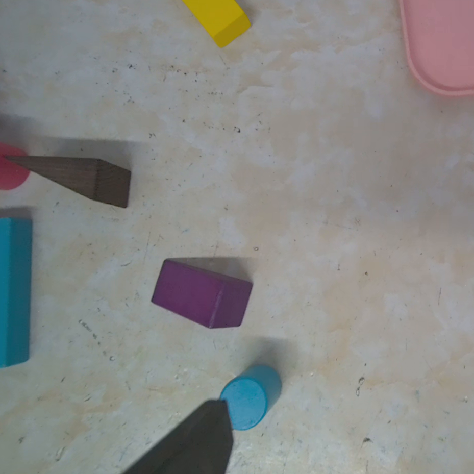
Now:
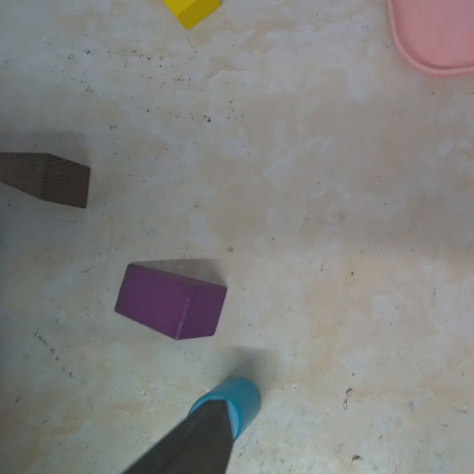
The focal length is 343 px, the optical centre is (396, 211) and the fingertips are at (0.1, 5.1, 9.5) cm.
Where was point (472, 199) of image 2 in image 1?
out of view
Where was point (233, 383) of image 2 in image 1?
[257, 369]
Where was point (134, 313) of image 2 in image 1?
[170, 303]
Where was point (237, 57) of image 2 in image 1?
[265, 74]
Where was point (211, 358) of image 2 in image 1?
[238, 347]
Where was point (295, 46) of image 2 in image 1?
[318, 65]
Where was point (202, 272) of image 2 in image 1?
[231, 268]
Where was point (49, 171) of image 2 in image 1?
[100, 174]
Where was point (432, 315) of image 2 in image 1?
[438, 312]
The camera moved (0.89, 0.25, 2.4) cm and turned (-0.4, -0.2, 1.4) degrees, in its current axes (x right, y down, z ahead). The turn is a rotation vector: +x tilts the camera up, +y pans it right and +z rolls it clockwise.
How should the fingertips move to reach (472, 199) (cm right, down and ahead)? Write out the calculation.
In image 1: out of view, so can't triangulate
Depth ~ 23.5 cm
Right of the camera = (x - centre x) * depth / focal length = (472 - 396) * 23.5 / 343 = 5.2 cm
Down from the camera = (y - centre y) * depth / focal length = (199 - 211) * 23.5 / 343 = -0.8 cm
From the fingertips = (right, down, depth) - fingertips = (5.2, -0.8, 23.5) - (0.1, 5.1, 9.5) = (5.1, -5.9, 14.0) cm
Would closing now pinch that exact spot? no
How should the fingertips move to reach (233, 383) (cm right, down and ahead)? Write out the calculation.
In image 1: (257, 369)
Lens distortion: small
With the camera's turn undone = (257, 369) rotated by (0.4, 0.2, -1.4) degrees = (263, 369)
Disparity in x = 263 - 233 = 30 px
Pixels from centre = 263 - 396 = -133 px
Depth = (focal length * move right - pixels from centre * move ahead) / disparity = (343 * 0.89 - (-133) * 2.4) / 30 = (305.27 - (-319.2)) / 30 = 624.47 / 30 = 20.8 cm
Right of the camera ~ -9.9 cm
Down from the camera ~ 9.7 cm
From the fingertips = (right, down, depth) - fingertips = (-9.9, 9.7, 20.8) - (0.1, 5.1, 9.5) = (-10.0, 4.6, 11.3) cm
Would closing now pinch that exact spot? no
